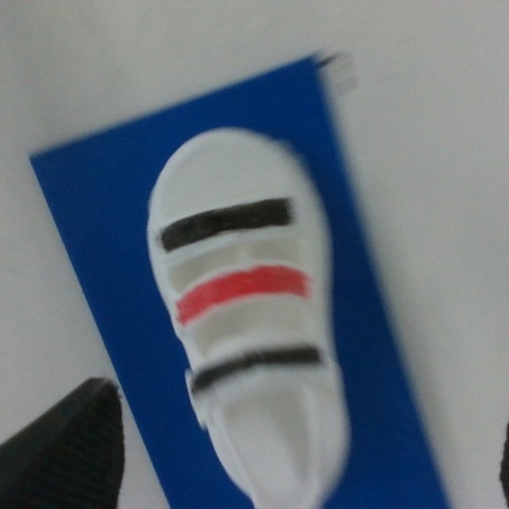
Measured along the approach axis, the fingertips are short of the shoe at (245,318) by 7.3 centimetres.
I need to move sideways to line up with the shoe at (245,318), and the move is 1.6 centimetres to the left.
